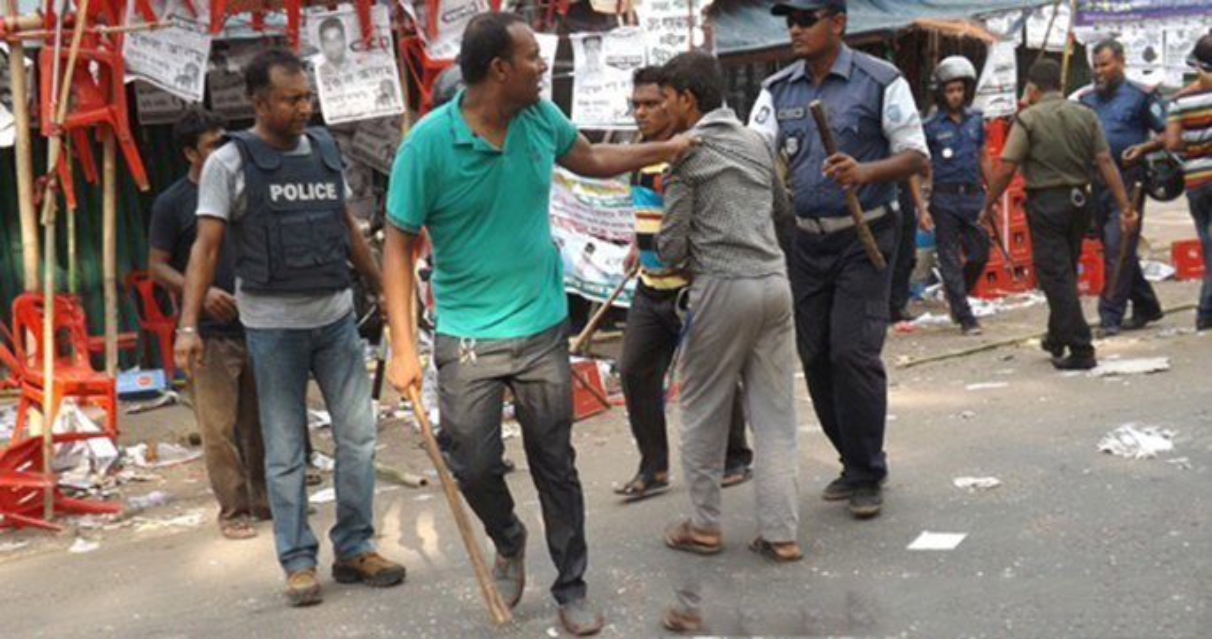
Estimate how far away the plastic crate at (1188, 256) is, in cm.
1312.1
